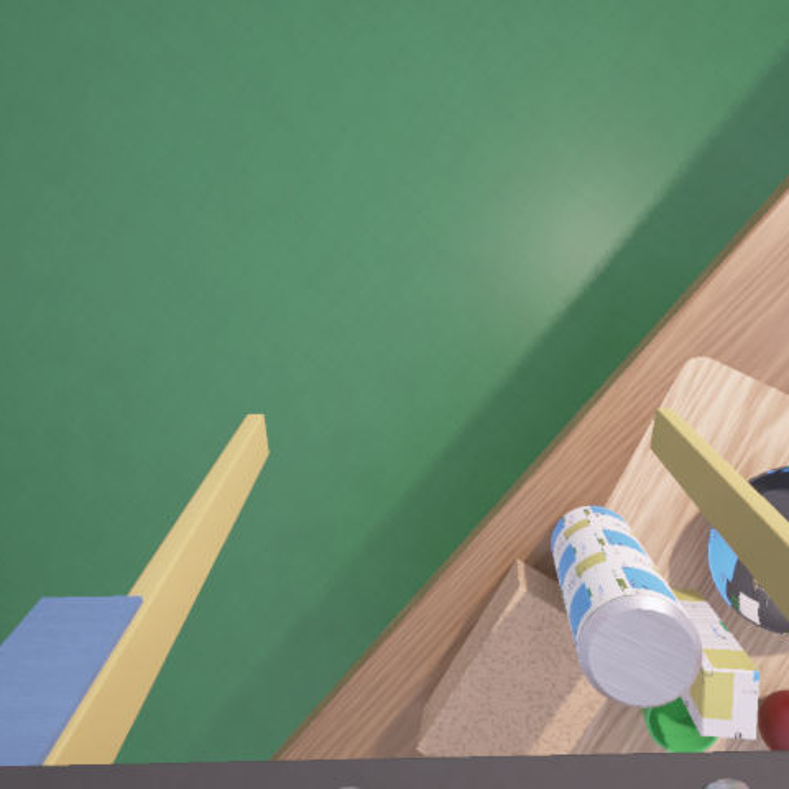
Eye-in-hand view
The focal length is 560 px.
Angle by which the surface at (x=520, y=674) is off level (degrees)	0°
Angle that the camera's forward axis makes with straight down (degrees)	12°
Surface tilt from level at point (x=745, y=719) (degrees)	0°
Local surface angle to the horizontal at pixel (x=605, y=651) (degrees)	0°
